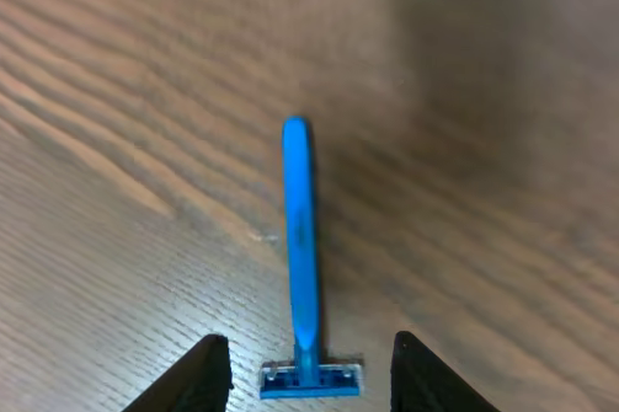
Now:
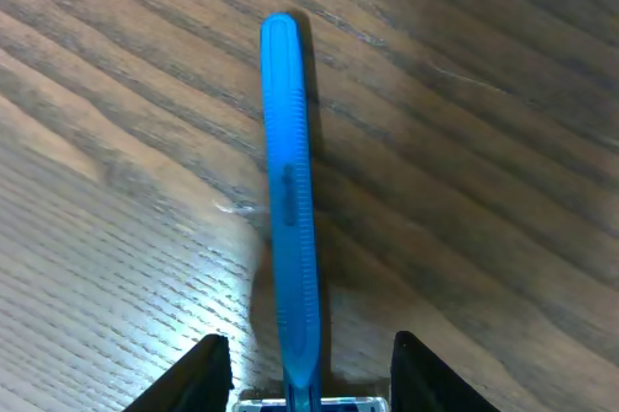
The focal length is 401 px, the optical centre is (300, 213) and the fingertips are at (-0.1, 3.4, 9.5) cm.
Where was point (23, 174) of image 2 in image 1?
[120, 212]
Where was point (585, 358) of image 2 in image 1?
[488, 335]
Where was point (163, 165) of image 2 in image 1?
[215, 208]
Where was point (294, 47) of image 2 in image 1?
[304, 137]
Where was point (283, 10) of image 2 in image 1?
[297, 114]
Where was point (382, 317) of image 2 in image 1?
[359, 311]
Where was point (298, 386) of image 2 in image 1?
[304, 349]
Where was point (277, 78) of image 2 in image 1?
[293, 157]
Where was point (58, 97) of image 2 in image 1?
[148, 163]
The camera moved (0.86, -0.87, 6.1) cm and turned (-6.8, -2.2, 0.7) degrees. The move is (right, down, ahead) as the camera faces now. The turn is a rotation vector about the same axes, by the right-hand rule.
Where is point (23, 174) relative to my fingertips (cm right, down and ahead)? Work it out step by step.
Same point in image 1: (120, 212)
Lens distortion: small
Corrected for the turn = (120, 212) rotated by (6.8, 2.2, -0.7) degrees = (137, 167)
Shift in x = 137 − 23 = 114 px
Pixels from centre = 137 − 300 = -163 px
Depth = (focal length × move right − pixels from centre × move ahead) / shift = (401 × 0.86 − (-163) × 6.1) / 114 = (344.86 − (-994.3)) / 114 = 1339.16 / 114 = 11.7 cm
Right of the camera = (x − centre x) × depth / focal length = (23 − 300) × 11.7 / 401 = -8.1 cm
Down from the camera = (y − centre y) × depth / focal length = (174 − 213) × 11.7 / 401 = -1.1 cm
From the fingertips = (right, down, depth) − fingertips = (-8.1, -1.1, 11.7) − (-0.1, 3.4, 9.5) = (-8.0, -4.5, 2.2) cm
Is that point where the fingertips would close? no
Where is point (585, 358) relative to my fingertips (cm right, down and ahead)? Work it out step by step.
Same point in image 1: (488, 335)
Lens distortion: small
Corrected for the turn = (488, 335) rotated by (6.8, 2.2, -0.7) degrees = (503, 284)
Shift in x = 503 − 585 = -82 px
Pixels from centre = 503 − 300 = 203 px
Depth = (focal length × move right − pixels from centre × move ahead) / shift = (401 × 0.86 − 203 × 6.1) / (-82) = (344.86 − 1238.3) / (-82) = -893.44 / (-82) = 10.9 cm
Right of the camera ≈ 7.9 cm
Down from the camera ≈ 4.0 cm
From the fingertips = (right, down, depth) − fingertips = (7.9, 4.0, 10.9) − (-0.1, 3.4, 9.5) = (8.0, 0.6, 1.4) cm
Is that point where the fingertips would close? no
